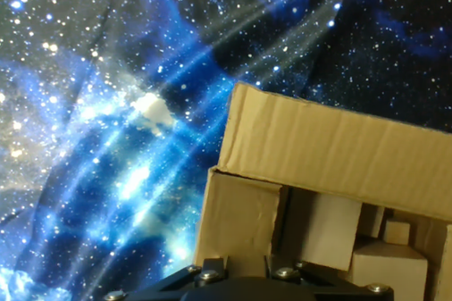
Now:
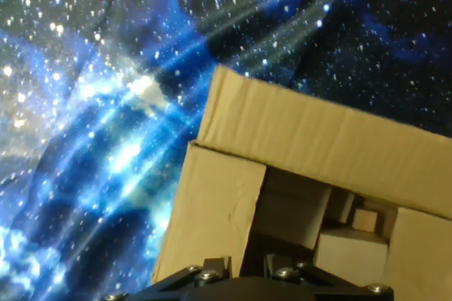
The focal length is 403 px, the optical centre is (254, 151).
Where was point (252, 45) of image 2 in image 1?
[261, 52]
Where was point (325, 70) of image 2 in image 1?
[340, 73]
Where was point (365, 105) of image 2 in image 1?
[387, 108]
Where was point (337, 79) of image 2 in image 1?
[353, 81]
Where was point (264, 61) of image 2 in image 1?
[276, 67]
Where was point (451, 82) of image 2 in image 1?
out of view
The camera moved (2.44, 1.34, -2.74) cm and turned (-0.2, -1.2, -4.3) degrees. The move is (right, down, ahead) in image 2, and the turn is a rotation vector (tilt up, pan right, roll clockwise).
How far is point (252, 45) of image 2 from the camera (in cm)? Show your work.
Match in image 1: (261, 52)
Lens distortion: small
Without the rotation = (261, 52) rotated by (0.2, 1.2, 4.3) degrees = (277, 52)
Disparity in x = 277 − 252 = 25 px
Pixels from centre = 277 − 254 = 23 px
Depth = (focal length × move right − pixels from centre × move ahead) / disparity = (403 × 2.44 − 23 × (-2.74)) / 25 = (983.32 − (-63.02)) / 25 = 1046.34 / 25 = 41.9 cm
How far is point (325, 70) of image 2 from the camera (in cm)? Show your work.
Match in image 1: (340, 73)
Lens distortion: small
Without the rotation = (340, 73) rotated by (0.2, 1.2, 4.3) degrees = (355, 78)
Disparity in x = 355 − 325 = 30 px
Pixels from centre = 355 − 254 = 101 px
Depth = (focal length × move right − pixels from centre × move ahead) / disparity = (403 × 2.44 − 101 × (-2.74)) / 30 = (983.32 − (-276.74)) / 30 = 1260.06 / 30 = 42.0 cm
